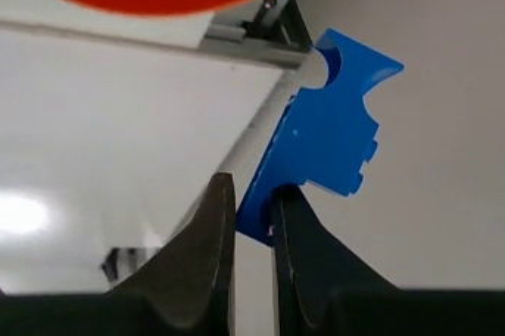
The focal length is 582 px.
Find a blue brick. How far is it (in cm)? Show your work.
Location: (321, 130)
Edges: (277, 126), (362, 166)
Span in the image = √((362 − 277)² + (166 − 126)²) = 94 px
Physical span ≈ 2.1 cm
Depth = focal length × physical span / span in the image = 582 × 2.1 / 94 = 13.0 cm
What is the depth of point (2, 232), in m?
0.491
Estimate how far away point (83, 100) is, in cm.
38.7
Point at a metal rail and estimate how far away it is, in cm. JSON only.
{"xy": [255, 27], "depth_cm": 40.6}
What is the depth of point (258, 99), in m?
0.432
